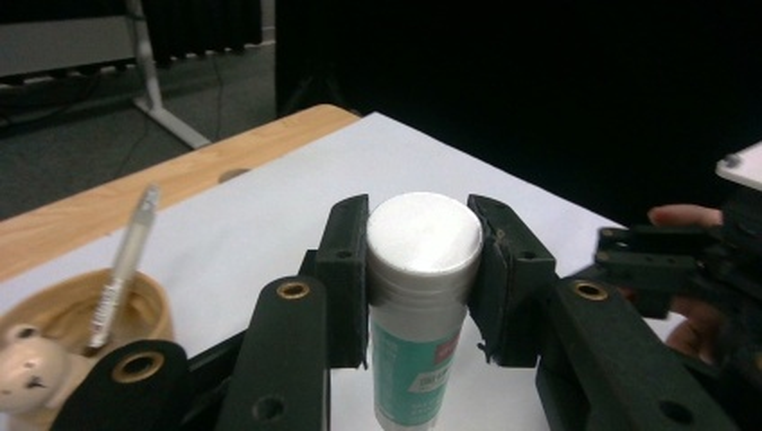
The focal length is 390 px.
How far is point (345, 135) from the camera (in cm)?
53.7
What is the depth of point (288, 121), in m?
0.58
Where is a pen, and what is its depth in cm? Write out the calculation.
Pixel: (141, 221)
Opposite edges: (92, 350), (155, 186)
Apparent span = √((155 - 92)² + (350 - 186)²) = 176 px
Actual span ≈ 9.2 cm
Depth = focal length · actual span / apparent span = 390 · 9.2 / 176 = 20.4 cm
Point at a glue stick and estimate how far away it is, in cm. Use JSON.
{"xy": [425, 228], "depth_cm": 9.2}
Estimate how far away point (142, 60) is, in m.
1.48
